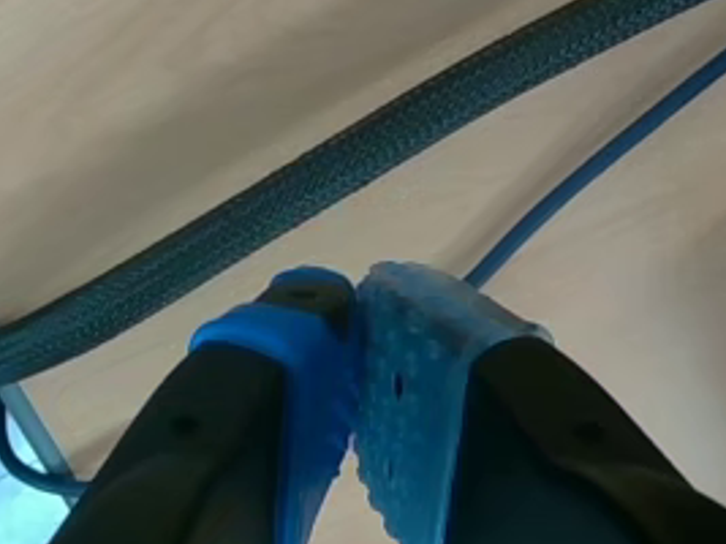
Checking: how far is the surface at (x=172, y=515) from my camera right now? Spell it out.
Eight centimetres.

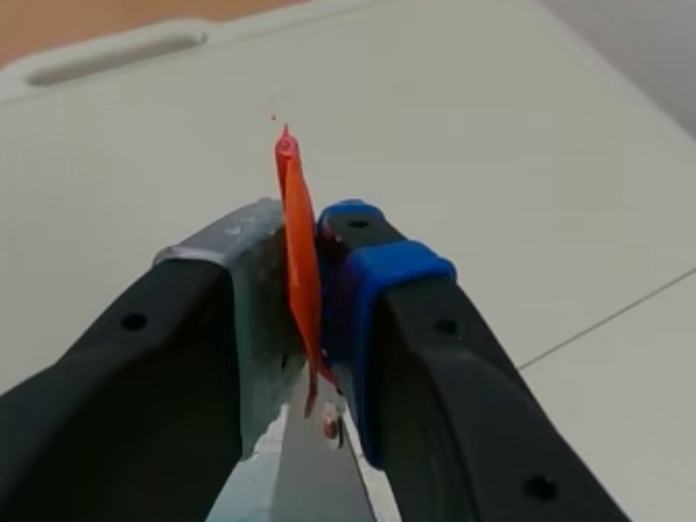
Checking: how far is the surface at (x=98, y=32) from my camera right now? Spell it out.
Seventy-eight centimetres.

